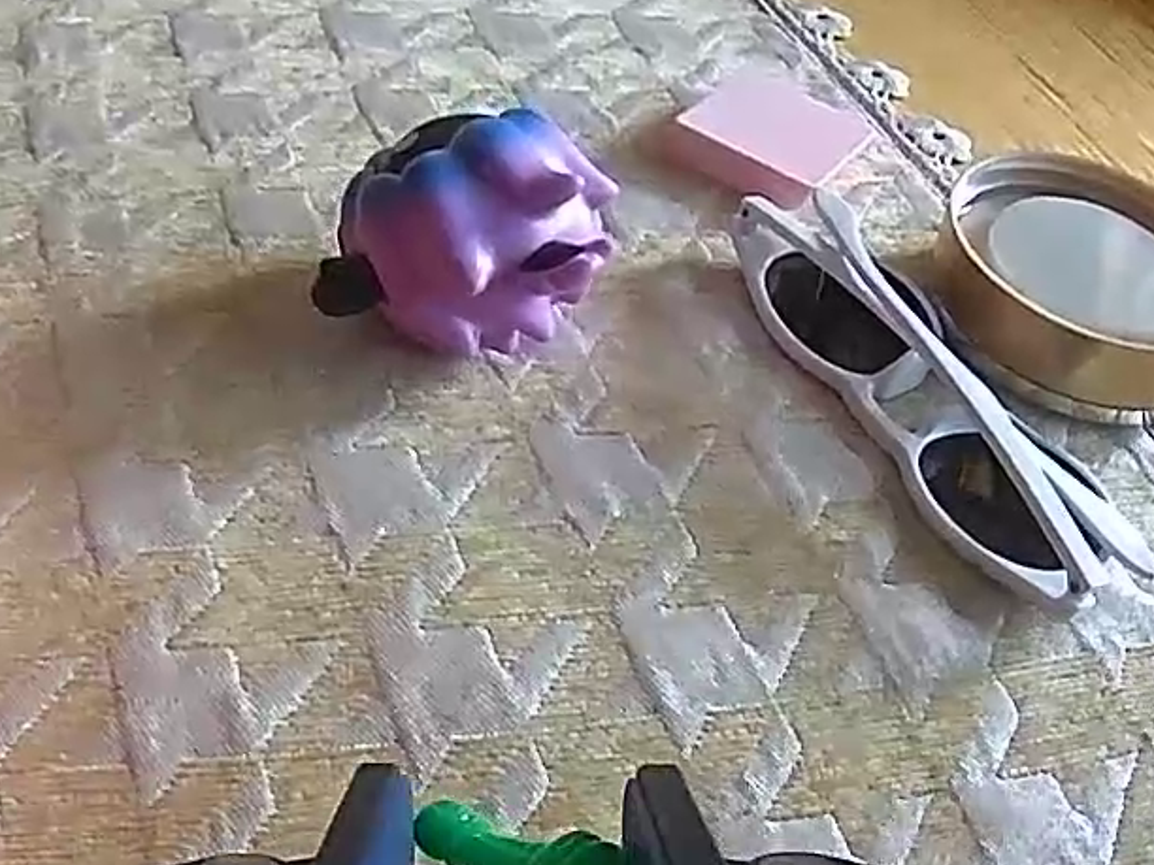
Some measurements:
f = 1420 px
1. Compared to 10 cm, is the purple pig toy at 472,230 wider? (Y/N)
N
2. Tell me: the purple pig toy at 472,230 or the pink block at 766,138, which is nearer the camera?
the purple pig toy
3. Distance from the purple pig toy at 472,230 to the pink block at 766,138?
0.120 m
